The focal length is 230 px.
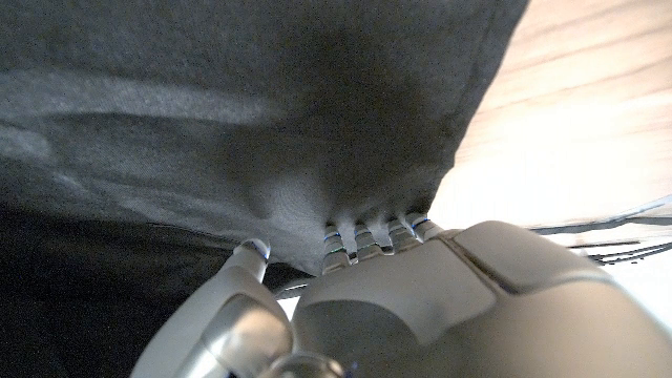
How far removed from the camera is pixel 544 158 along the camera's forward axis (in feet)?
0.386

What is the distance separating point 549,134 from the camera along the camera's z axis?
0.101m

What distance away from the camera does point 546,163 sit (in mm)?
123

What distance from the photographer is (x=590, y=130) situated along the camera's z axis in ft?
0.326

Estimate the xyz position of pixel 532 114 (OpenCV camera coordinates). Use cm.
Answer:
(7.7, -2.8, 8.9)

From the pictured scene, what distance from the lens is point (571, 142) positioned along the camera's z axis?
107mm

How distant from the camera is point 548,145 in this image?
4.26 inches

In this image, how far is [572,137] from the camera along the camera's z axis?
0.103 metres

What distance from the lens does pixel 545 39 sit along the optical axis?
6.3 cm

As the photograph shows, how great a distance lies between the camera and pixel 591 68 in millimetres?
72
